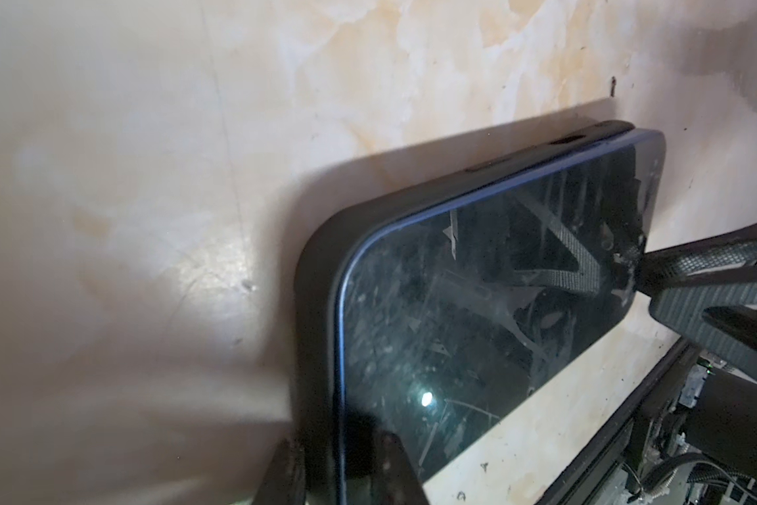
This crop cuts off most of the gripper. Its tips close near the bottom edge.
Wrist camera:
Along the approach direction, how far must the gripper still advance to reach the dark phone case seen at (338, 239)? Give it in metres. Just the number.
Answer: 0.009
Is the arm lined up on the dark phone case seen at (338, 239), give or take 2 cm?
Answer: No.
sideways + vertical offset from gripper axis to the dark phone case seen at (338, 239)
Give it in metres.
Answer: 0.002 to the right, then 0.048 up
